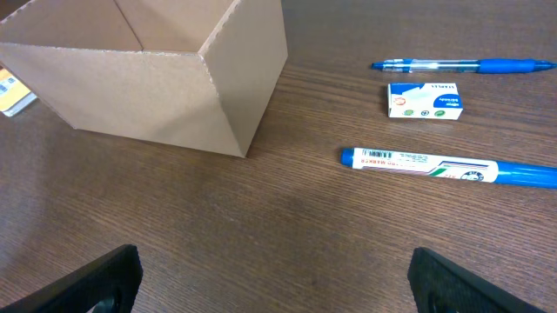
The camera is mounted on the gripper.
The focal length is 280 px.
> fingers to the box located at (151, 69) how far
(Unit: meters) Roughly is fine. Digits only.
0.14
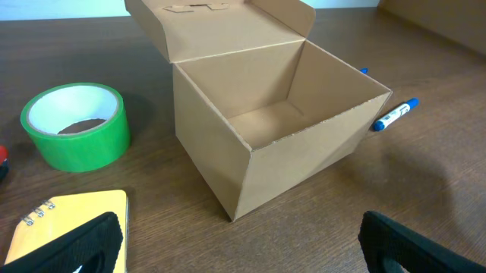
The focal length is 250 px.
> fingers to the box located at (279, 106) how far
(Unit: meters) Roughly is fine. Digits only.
0.30
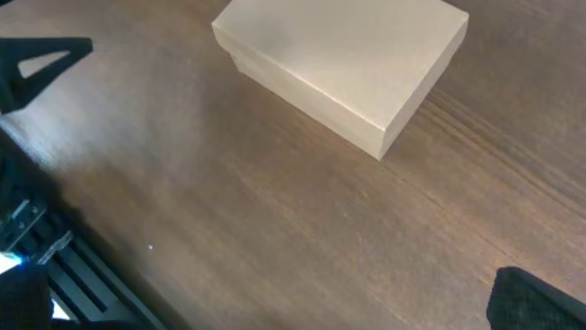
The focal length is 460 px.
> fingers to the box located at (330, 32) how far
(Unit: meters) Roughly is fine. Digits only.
0.35
